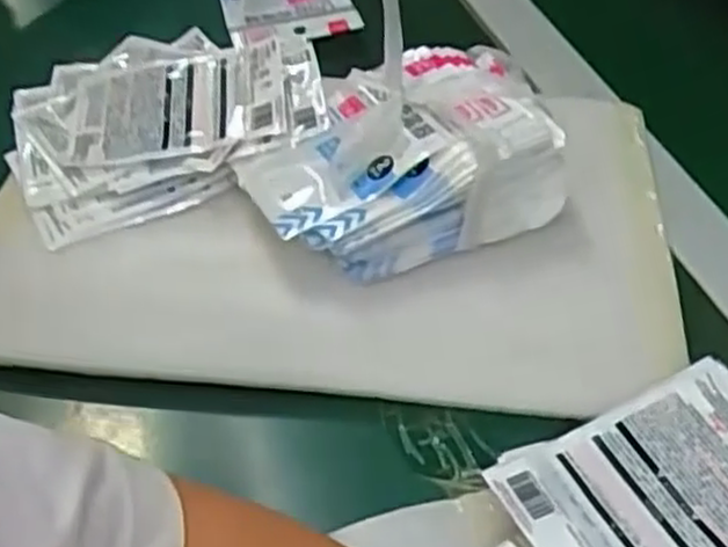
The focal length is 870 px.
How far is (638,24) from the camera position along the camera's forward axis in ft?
3.05

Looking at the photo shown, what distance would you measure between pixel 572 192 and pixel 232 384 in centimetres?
23.1

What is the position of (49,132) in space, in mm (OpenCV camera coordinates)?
(-195, -87, 550)

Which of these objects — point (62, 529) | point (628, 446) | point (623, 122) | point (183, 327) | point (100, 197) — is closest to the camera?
point (62, 529)

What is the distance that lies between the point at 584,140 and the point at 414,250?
14.8 centimetres

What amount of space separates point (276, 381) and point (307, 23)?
31.9 centimetres

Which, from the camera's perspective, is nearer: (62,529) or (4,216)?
(62,529)

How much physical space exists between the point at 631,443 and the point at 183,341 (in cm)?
23.1

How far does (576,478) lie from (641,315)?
0.12 meters

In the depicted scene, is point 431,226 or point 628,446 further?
point 431,226

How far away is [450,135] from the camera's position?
0.48 m

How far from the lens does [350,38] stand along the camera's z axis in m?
0.65

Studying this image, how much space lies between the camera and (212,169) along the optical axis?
1.719 feet

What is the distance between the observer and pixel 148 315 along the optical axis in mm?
473

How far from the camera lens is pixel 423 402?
441 millimetres

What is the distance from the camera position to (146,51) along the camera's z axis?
1.961ft

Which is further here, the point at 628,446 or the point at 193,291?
the point at 193,291

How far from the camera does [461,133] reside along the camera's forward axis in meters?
0.48

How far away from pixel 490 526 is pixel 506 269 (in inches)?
6.00

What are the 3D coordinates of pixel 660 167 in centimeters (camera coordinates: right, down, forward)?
(19.0, -6.8, 55.1)

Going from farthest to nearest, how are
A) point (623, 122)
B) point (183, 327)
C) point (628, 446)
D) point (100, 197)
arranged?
point (623, 122)
point (100, 197)
point (183, 327)
point (628, 446)

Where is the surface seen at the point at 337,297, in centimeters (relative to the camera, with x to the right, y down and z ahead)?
(-1.4, 1.3, 48.4)

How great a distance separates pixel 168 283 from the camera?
1.601ft
